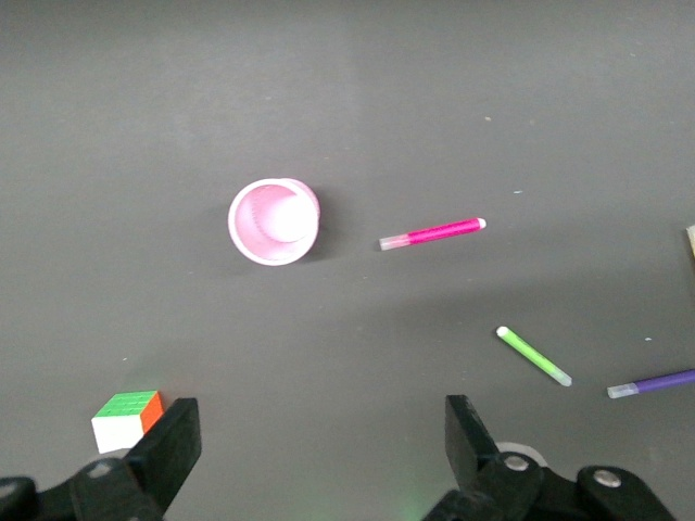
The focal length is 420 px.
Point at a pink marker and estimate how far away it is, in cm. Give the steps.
Pixel: (474, 225)
Edge pixels: (381, 244), (486, 222)
Span in pixels = sqrt((486 - 381)^2 + (244 - 222)^2) = 107 px
Real span ≈ 13.7 cm
Distance = focal length * real span / span in pixels = 420 * 13.7 / 107 = 53.8 cm
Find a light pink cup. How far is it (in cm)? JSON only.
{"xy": [274, 214], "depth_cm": 52.6}
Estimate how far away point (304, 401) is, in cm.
59.6
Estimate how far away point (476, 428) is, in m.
0.124
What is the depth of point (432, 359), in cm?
58.4
